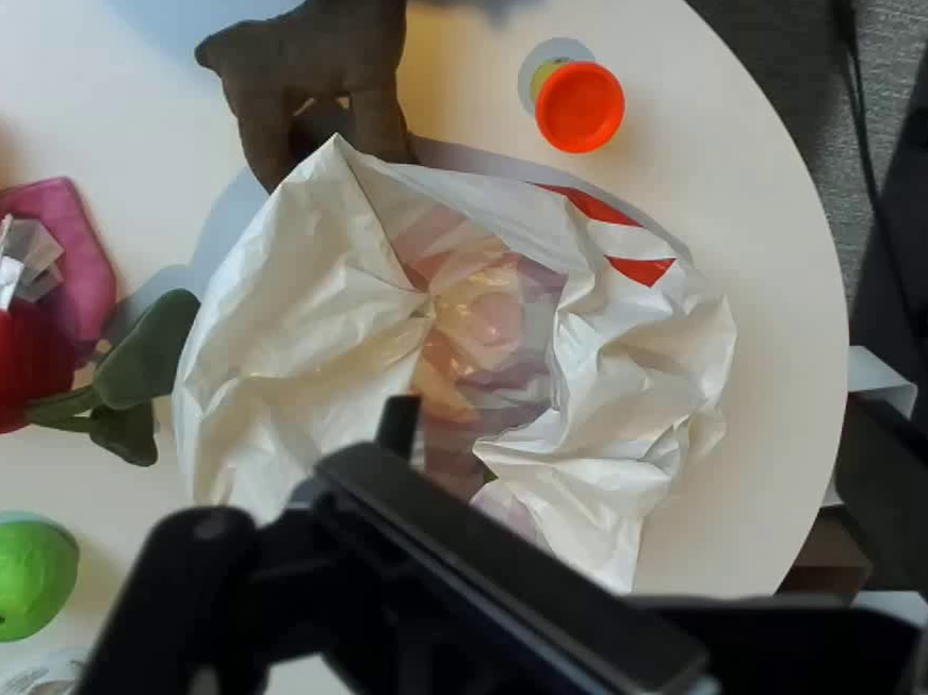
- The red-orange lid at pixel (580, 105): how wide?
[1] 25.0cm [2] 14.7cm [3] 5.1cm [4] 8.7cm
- 3
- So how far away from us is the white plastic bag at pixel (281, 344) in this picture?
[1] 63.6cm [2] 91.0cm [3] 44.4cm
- 3
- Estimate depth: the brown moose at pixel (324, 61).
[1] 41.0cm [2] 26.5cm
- 1
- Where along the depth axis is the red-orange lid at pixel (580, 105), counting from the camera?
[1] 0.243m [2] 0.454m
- 2
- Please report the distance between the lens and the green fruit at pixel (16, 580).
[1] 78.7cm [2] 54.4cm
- 2
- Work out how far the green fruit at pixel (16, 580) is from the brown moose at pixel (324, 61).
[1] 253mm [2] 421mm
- 2
